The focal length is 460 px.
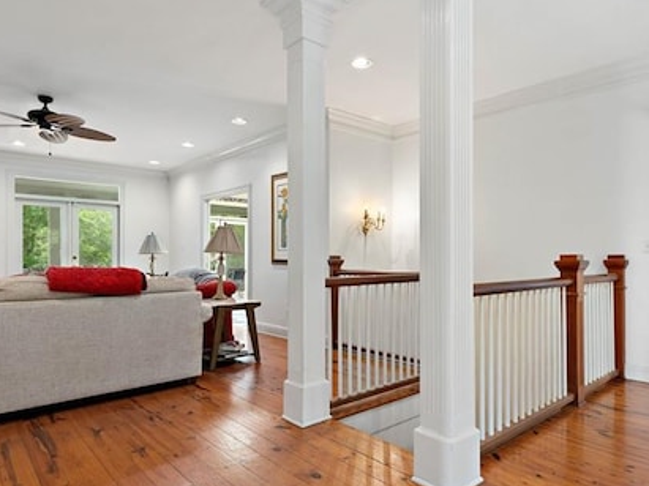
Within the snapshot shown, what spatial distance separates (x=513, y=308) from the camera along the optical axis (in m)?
2.64

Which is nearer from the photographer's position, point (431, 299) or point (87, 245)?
point (431, 299)

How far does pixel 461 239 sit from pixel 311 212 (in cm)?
104

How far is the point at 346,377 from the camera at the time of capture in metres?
3.50

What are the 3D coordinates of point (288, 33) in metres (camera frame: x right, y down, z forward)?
(-0.21, -1.25, 2.79)

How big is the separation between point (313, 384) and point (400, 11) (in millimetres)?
2347

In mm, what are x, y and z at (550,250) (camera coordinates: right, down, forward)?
(2022, 65, 3990)

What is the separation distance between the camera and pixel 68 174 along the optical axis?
753cm

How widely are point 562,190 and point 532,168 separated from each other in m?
0.35

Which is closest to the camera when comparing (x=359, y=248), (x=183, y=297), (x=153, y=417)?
(x=153, y=417)

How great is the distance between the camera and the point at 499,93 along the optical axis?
4251mm

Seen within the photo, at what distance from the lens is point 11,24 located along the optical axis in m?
3.21

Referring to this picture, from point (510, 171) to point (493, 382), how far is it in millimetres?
2461

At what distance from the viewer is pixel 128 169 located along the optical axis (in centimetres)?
806

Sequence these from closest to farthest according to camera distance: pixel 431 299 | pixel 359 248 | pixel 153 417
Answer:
pixel 431 299, pixel 153 417, pixel 359 248

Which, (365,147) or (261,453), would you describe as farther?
(365,147)

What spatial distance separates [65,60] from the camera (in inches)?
150

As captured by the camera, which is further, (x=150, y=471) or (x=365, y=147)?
(x=365, y=147)

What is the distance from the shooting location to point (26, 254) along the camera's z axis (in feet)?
23.7

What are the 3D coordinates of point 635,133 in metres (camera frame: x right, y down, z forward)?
(2.45, -0.86, 3.47)

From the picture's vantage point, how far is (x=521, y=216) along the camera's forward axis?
4181 mm

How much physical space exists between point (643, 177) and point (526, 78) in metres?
1.25

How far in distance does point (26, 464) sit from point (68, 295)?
118 centimetres
